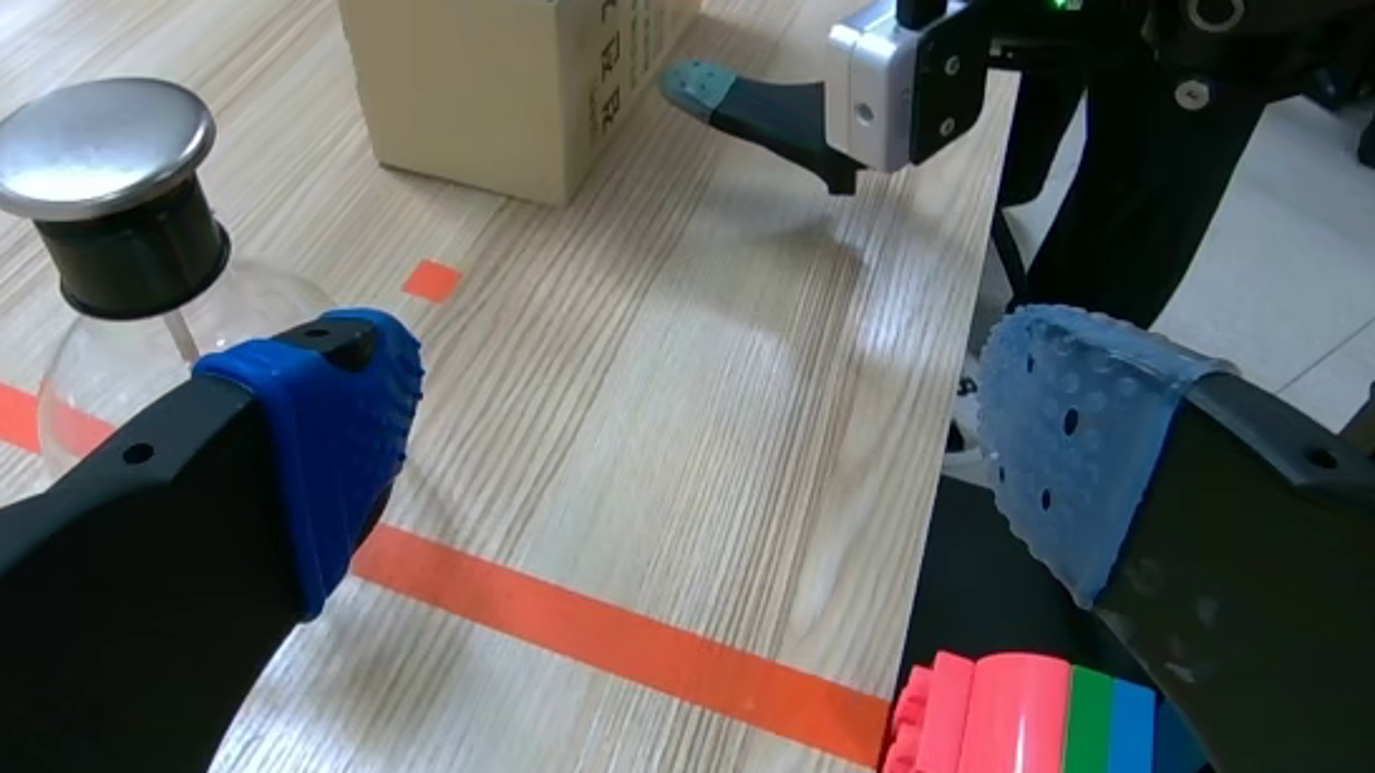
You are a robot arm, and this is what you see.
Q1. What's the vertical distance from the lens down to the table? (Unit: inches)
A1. approximately 11.2 in

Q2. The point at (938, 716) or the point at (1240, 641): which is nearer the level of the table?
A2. the point at (938, 716)

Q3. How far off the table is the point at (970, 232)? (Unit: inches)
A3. approximately 0.0 in

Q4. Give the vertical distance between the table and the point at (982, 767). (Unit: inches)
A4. approximately 1.6 in

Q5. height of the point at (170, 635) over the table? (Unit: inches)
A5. approximately 8.0 in

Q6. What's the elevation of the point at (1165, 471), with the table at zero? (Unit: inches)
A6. approximately 8.1 in

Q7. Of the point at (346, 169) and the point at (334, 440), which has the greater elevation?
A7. the point at (334, 440)

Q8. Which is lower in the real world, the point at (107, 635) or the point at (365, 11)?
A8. the point at (365, 11)

